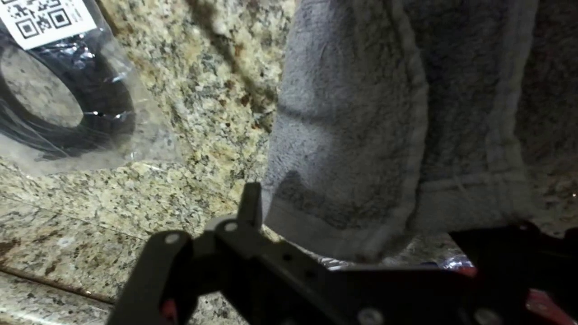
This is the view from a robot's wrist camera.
deeper object, the folded grey towel @ [370, 121] vs the spot at pixel [72, 290]: spot at pixel [72, 290]
the spot at pixel [23, 206] behind the spot at pixel [26, 84] (depth) (millimetres): 112
the folded grey towel @ [370, 121] / the spot at pixel [219, 190] distance (millimetres): 201
range to the spot at pixel [208, 222] (millimetres): 343
the spot at pixel [208, 222] ↔ the spot at pixel [72, 290] distance (millimetres): 154
sensor-to-spot at pixel [134, 252] distance (millimetres): 384
